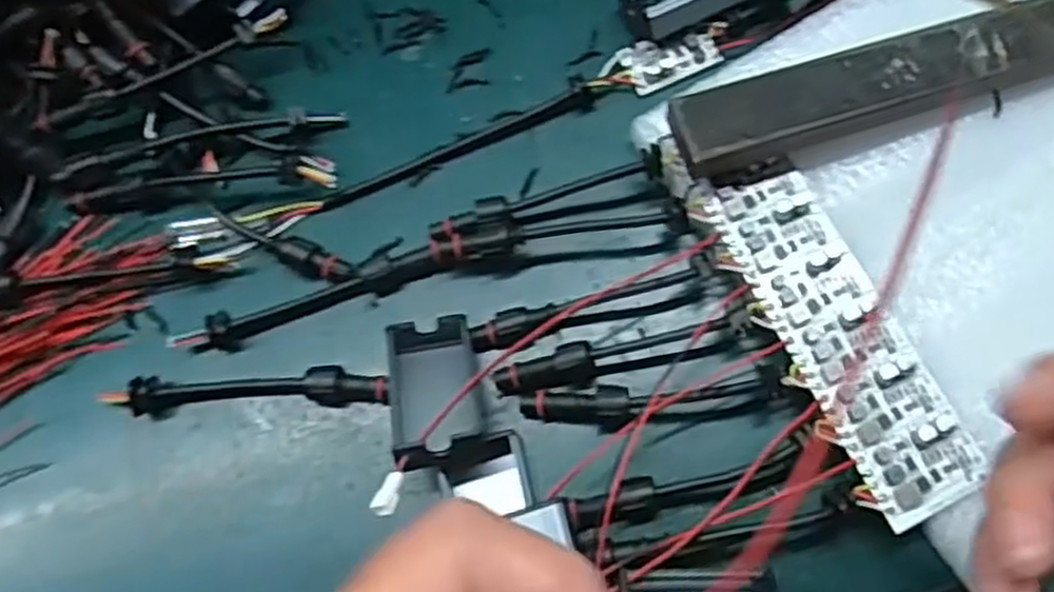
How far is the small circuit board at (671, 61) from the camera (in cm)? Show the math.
Edges: (630, 80), (717, 45)
Actual size ≈ 4.0 cm
Size in pixels = sqrt((717 - 630)^2 + (80 - 45)^2) = 94 px
Focal length ≈ 830 px
Distance from the camera = focal length * actual size / size in pixels = 830 * 4.0 / 94 = 35.3 cm
